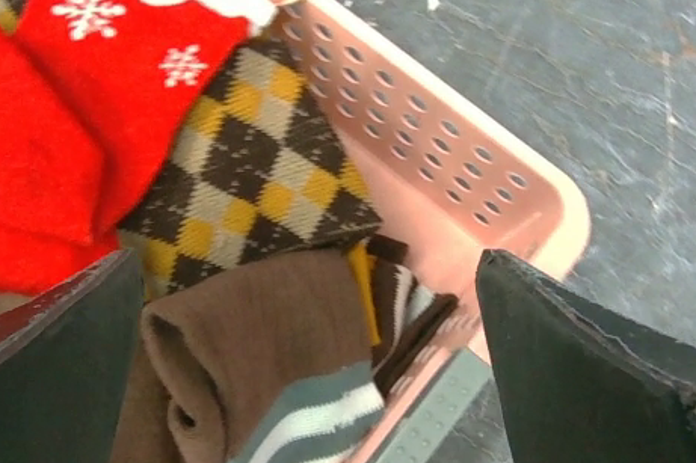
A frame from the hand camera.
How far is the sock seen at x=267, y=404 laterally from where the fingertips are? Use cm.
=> left 1.3
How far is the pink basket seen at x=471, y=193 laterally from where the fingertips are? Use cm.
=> right 6.3
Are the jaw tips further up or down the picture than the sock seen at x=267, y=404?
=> up
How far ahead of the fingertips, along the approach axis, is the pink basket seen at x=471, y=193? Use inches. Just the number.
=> 3.2
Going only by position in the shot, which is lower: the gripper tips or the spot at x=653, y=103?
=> the gripper tips
